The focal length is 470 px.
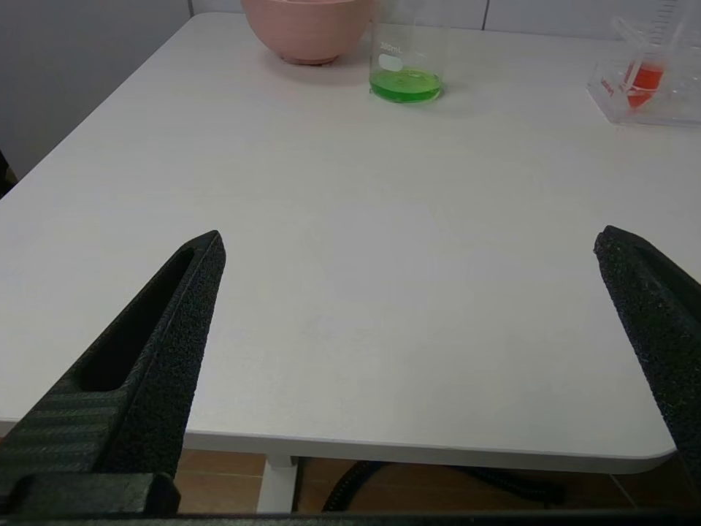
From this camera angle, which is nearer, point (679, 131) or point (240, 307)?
point (240, 307)

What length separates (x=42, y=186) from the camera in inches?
14.02

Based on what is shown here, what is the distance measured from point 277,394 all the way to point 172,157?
24.0 cm

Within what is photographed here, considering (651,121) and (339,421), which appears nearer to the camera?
(339,421)

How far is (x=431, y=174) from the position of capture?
0.373 meters

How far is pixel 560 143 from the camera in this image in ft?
1.360

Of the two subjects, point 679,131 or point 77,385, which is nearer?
point 77,385

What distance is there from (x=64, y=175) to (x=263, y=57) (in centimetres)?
26.8

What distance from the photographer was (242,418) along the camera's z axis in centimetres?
22.1

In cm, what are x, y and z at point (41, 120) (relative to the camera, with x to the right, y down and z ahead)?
(-53.3, -24.7, 83.6)

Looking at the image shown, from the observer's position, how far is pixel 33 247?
1.005 ft

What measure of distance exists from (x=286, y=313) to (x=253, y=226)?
0.271 feet

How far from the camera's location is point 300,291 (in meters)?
0.281

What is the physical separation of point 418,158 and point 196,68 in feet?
0.925

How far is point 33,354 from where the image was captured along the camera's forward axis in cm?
24.6

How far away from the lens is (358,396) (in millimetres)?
231

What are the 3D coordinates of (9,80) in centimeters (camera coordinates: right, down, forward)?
(-54.9, -29.5, 78.3)
